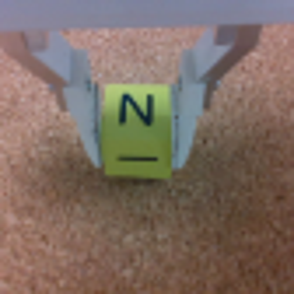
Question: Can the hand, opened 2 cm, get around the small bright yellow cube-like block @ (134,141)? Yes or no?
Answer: No

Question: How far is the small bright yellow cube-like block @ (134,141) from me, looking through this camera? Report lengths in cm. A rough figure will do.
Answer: 17 cm.

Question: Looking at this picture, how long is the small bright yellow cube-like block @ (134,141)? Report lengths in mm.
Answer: Maybe 45 mm.

